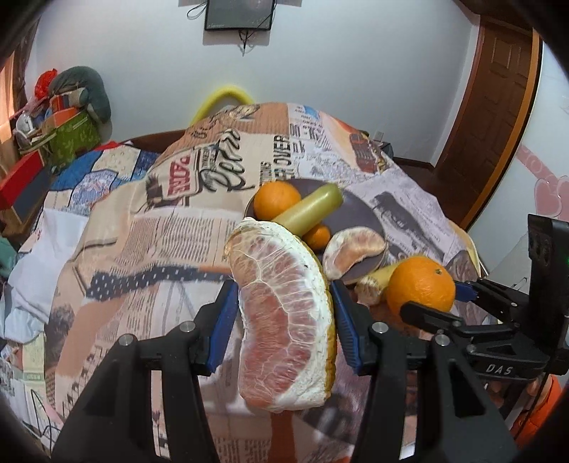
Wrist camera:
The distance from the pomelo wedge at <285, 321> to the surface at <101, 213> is 35.7 cm.
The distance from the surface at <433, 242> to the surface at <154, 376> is 44.9 cm.
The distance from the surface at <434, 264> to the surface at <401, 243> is 14.9 cm.
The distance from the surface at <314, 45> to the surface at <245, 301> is 156.9 cm.
